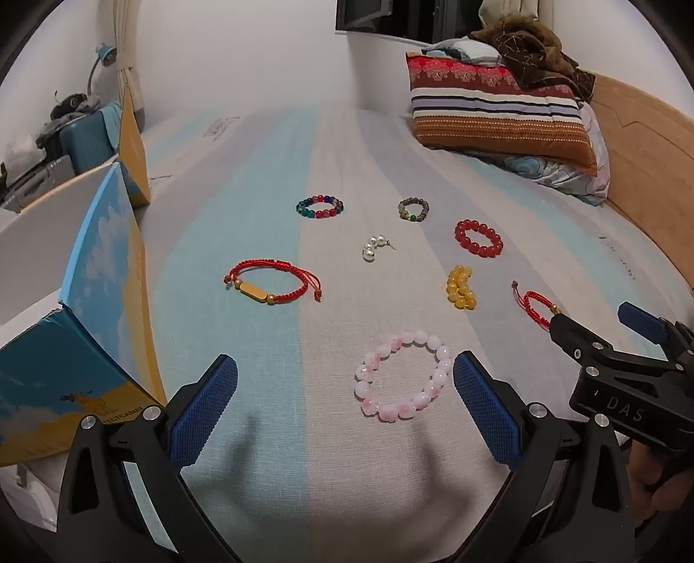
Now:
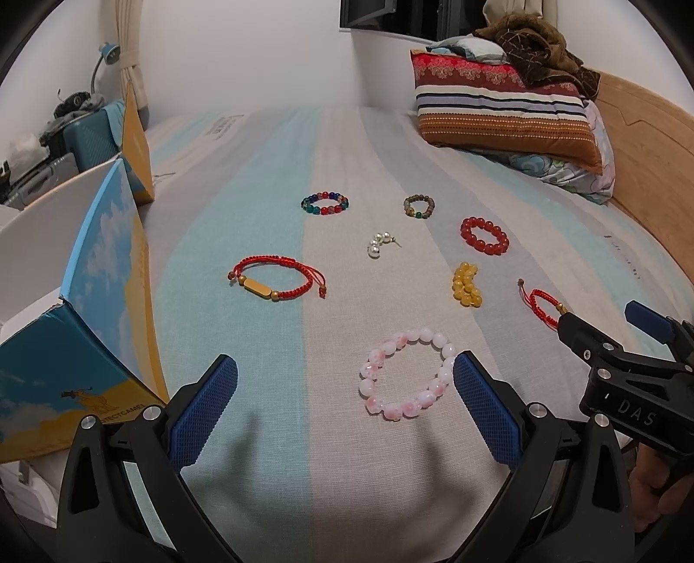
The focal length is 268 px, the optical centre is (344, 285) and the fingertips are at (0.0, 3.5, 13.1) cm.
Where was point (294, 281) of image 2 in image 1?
[290, 285]
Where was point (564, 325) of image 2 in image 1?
[555, 325]
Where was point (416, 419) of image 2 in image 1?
[411, 420]
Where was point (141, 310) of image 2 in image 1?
[138, 312]
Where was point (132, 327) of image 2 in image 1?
[130, 330]
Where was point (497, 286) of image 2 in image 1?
[491, 288]
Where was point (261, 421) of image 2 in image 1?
[259, 423]
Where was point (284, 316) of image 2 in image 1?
[281, 319]
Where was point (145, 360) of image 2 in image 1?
[144, 363]
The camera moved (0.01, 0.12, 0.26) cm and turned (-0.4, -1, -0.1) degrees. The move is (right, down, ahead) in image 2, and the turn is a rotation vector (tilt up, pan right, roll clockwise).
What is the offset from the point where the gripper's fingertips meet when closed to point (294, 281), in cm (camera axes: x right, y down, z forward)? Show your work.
In image 1: (290, 285)
Lens distortion: small
Without the rotation = (290, 285) rotated by (0.4, 1, 0.1) degrees = (295, 283)
Shift in y = 283 - 281 = 2 px, too small to triangulate
Depth: about 23.7 cm
Right of the camera = (x - centre x) * depth / focal length = (294 - 344) * 23.7 / 268 = -4.4 cm
Down from the camera = (y - centre y) * depth / focal length = (281 - 285) * 23.7 / 268 = -0.4 cm
Offset = (right, down, depth) - fingertips = (-4.4, -0.4, 23.7) - (0.0, 3.5, 13.1) = (-4.4, -3.9, 10.6) cm
Would closing now pinch that exact spot? no
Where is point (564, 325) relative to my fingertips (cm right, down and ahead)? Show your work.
In image 1: (555, 325)
Lens distortion: too large to triangulate
Depth: about 12.1 cm
Right of the camera: about 13.4 cm
Down from the camera: about 2.4 cm
Offset = (right, down, depth) - fingertips = (13.4, 2.4, 12.1) - (0.0, 3.5, 13.1) = (13.4, -1.1, -1.0) cm
Would closing now pinch that exact spot? no
